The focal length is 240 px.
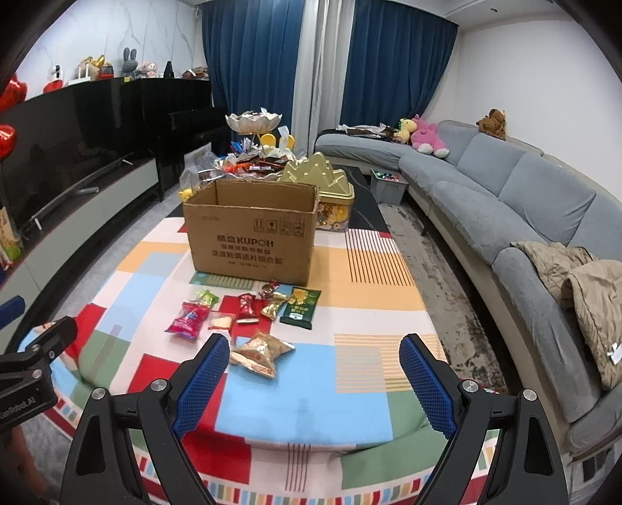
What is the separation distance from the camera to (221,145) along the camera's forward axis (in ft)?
7.589

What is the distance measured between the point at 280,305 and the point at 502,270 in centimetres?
82.3

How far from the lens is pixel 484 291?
84.2cm

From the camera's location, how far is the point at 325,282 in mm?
475

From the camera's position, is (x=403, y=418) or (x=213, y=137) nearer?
(x=403, y=418)

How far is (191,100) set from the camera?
1.918 metres

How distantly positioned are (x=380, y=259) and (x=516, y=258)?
597mm

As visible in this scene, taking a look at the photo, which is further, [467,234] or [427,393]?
[467,234]

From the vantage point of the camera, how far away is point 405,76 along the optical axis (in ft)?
6.575

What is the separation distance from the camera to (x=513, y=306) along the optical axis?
0.638 meters

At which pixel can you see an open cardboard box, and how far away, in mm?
(253, 231), 386 mm

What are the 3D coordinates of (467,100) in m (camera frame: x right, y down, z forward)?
(1.759, -1.923, 1.828)

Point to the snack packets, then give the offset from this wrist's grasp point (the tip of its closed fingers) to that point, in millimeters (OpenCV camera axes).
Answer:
(249, 311), offset (-107, 35, 247)

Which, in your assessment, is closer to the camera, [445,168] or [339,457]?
[339,457]

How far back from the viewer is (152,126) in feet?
4.380

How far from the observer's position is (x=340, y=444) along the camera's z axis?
9.37 inches

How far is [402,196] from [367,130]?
31.72 inches

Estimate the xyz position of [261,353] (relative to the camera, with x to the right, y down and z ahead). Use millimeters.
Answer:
(-69, 113, 296)

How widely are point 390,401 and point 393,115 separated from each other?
3.014 m
